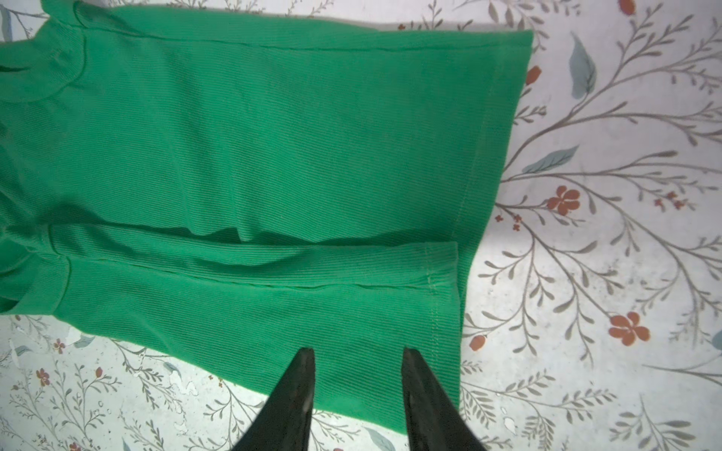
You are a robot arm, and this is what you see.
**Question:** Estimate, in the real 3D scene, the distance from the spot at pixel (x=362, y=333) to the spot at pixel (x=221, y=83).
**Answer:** 0.187 m

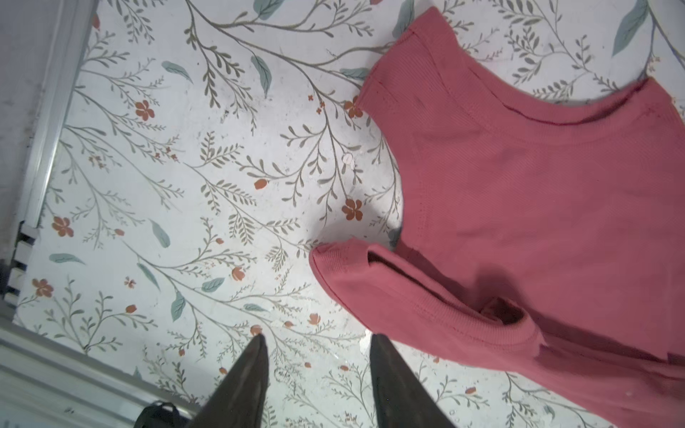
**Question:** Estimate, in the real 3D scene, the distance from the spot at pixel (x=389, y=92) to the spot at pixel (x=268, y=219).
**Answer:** 0.132 m

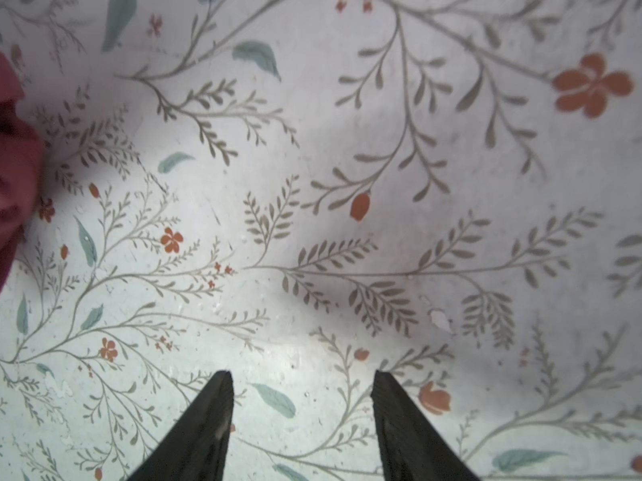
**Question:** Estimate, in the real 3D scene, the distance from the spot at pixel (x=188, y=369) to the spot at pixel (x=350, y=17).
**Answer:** 0.180 m

